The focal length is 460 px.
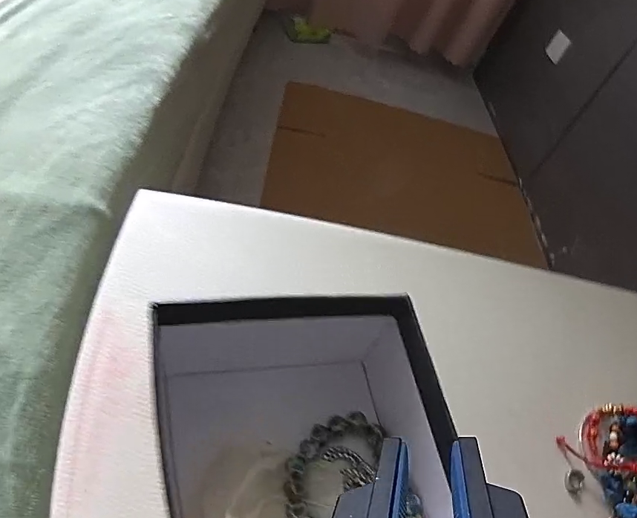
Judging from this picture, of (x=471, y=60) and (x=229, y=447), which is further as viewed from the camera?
(x=471, y=60)

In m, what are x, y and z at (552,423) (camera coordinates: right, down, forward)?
(0.131, 0.092, 0.223)

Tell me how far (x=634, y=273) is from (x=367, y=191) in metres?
0.579

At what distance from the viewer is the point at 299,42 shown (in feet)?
4.590

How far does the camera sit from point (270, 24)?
4.689 feet

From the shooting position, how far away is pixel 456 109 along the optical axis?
134.9 centimetres

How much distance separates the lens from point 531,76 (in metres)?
1.185

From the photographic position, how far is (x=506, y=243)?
0.991 metres

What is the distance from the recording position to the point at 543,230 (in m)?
1.026

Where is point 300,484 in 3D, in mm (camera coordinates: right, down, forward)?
(-11, 91, 172)

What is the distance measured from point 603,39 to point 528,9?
0.460 metres

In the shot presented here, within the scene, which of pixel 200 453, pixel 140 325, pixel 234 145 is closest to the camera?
pixel 200 453

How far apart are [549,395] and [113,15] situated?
1.786 feet

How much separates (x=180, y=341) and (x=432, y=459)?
107mm

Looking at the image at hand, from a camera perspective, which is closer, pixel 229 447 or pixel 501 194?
pixel 229 447

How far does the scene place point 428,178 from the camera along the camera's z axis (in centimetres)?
107.0

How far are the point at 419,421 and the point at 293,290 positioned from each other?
0.104 m

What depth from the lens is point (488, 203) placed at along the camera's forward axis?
107.5 cm

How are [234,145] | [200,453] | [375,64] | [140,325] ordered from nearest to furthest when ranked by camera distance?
[200,453] < [140,325] < [234,145] < [375,64]

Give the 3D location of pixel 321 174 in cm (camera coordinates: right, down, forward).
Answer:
(0.1, -18.4, 99.2)

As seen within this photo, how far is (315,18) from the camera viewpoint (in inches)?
54.53

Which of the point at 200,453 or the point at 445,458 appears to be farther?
the point at 200,453

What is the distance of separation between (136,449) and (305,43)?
1465 millimetres
